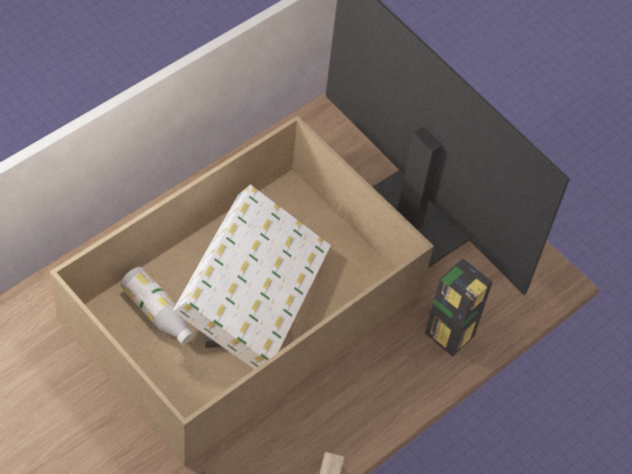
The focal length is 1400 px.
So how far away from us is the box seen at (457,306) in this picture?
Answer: Depth: 2.61 m.
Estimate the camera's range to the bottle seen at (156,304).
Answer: About 2.69 m from the camera.
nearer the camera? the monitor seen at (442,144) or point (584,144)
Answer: Should be the monitor seen at (442,144).
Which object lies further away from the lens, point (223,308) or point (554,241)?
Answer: Point (554,241) is further away.
